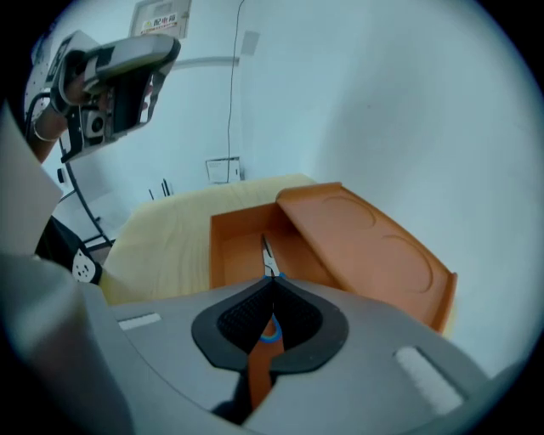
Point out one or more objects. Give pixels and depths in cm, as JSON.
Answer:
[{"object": "box wall", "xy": [230, 247], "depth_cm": 20.0}, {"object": "metal blades", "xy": [268, 256], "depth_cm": 18.6}]

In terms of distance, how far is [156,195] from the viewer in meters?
0.967

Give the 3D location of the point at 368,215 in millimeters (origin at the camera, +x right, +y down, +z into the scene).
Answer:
(145, 0, 168)

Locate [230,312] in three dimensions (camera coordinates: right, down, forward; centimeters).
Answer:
(-2.4, 5.5, 6.1)

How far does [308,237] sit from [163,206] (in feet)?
1.285

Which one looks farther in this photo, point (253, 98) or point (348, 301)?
point (253, 98)

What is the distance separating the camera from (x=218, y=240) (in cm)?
18.2

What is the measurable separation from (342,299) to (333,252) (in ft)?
0.193

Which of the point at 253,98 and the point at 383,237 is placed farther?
the point at 253,98

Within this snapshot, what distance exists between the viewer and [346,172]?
31.8cm

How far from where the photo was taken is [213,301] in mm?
63

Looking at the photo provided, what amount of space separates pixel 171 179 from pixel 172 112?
56.7cm

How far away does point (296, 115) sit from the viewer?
0.431m

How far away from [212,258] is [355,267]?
15.2 cm

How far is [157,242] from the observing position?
201 millimetres

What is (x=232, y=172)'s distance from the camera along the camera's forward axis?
1.079 meters

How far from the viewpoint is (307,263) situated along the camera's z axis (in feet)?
0.593

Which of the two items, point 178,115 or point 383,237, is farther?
point 178,115
